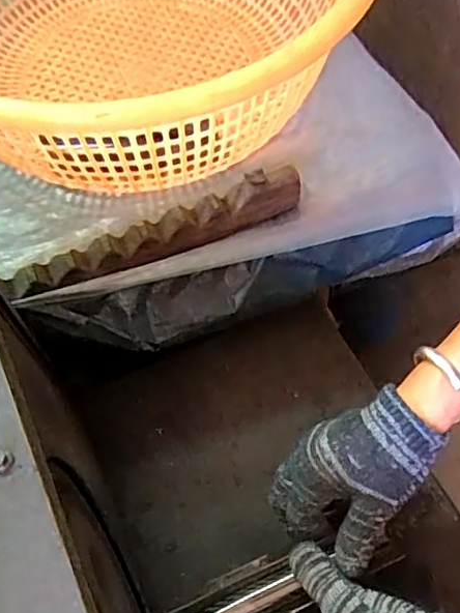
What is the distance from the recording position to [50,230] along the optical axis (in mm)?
507

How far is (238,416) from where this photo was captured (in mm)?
537

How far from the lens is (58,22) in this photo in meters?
0.663

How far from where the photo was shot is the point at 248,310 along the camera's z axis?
1.661ft

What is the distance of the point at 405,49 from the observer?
3.905ft

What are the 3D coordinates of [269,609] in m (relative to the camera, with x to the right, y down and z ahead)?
(0.027, 0.205, 0.352)

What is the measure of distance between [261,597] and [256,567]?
0.022 m

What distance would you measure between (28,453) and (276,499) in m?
0.193

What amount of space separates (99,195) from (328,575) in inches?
14.11

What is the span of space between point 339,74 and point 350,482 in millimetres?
385

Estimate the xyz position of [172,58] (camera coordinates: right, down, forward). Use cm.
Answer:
(-5.2, -21.8, 62.5)

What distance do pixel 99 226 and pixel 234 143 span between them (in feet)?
0.414

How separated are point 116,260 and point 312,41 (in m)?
0.197

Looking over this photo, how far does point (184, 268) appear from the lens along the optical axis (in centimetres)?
47.1

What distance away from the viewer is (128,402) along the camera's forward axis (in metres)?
0.552

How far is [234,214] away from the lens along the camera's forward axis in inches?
19.42

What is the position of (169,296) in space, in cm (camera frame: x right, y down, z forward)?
(-4.8, -0.1, 48.4)

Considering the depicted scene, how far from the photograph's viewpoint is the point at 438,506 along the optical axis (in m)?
0.457
